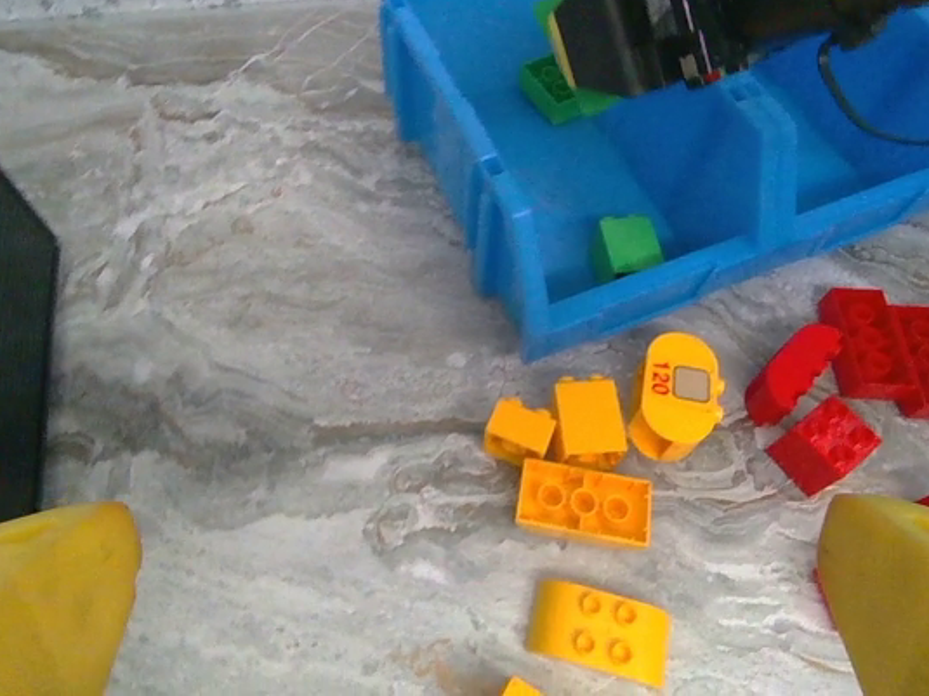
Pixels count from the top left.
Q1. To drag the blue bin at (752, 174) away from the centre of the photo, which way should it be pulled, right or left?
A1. right

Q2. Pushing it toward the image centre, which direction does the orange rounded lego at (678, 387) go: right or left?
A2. left

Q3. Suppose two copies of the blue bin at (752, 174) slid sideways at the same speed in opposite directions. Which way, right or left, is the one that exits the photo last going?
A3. left

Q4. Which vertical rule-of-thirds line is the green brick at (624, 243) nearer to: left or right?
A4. right

